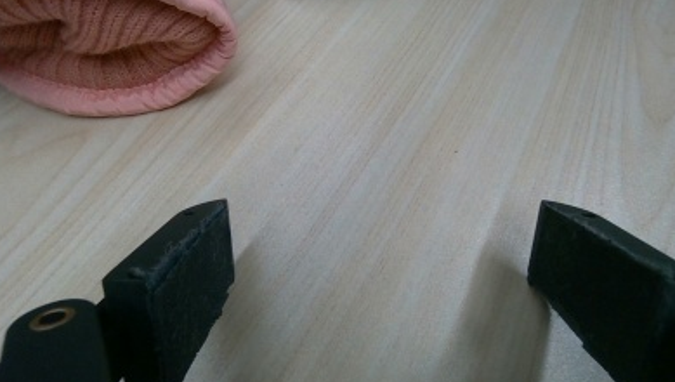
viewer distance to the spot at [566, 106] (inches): 5
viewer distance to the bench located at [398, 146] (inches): 5
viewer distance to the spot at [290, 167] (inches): 5
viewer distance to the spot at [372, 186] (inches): 5
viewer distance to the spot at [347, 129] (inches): 5
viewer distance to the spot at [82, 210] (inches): 4
